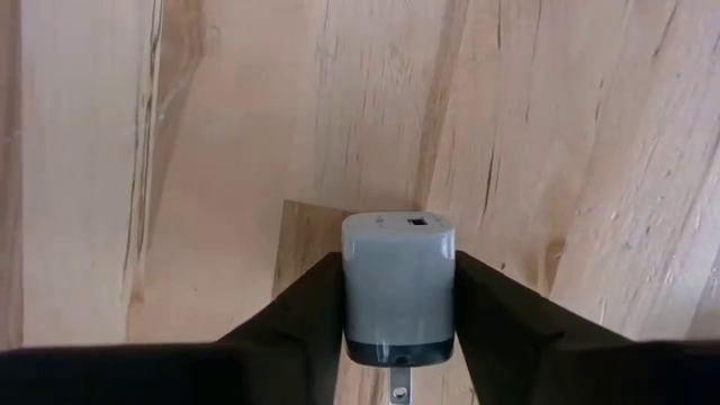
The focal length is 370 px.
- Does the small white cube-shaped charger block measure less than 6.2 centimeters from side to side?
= yep
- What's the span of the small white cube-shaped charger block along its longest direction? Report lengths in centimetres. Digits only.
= 4
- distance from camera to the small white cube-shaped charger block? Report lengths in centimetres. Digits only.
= 9
